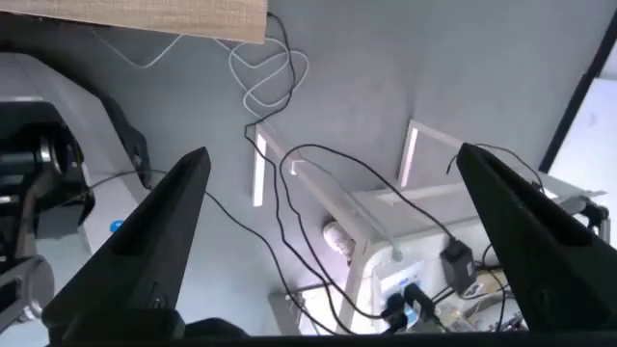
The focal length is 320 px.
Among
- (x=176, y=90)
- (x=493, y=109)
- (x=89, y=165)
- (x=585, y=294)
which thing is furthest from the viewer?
(x=493, y=109)

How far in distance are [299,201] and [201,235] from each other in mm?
429

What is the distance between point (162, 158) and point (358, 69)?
2.671ft

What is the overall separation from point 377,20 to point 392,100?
0.35 meters

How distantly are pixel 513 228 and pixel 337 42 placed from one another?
3.991 feet

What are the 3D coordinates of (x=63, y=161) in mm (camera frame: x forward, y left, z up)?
(821, 645, 32)

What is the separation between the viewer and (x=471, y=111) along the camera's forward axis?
1667 millimetres

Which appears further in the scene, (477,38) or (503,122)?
(503,122)

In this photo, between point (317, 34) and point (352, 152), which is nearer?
point (317, 34)

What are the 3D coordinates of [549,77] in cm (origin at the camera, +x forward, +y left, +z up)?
(184.4, -141.1, 56.5)

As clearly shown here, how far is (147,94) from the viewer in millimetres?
972

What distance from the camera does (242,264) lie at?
1.41 meters

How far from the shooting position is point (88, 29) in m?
0.85

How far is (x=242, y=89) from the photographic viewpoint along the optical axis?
1.09 meters

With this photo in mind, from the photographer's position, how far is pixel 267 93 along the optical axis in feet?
3.74

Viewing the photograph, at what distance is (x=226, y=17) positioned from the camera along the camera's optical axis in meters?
0.31

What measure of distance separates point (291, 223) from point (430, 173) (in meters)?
0.82

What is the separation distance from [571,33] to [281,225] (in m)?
1.94

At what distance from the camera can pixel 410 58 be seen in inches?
53.80

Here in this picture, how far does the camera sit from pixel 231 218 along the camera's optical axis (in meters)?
1.28

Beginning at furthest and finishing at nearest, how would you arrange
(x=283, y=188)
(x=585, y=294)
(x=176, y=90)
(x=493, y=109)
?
1. (x=493, y=109)
2. (x=283, y=188)
3. (x=176, y=90)
4. (x=585, y=294)

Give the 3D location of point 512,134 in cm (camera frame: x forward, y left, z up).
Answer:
(190.0, -123.0, 23.7)

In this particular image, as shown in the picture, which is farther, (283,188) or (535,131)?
(535,131)
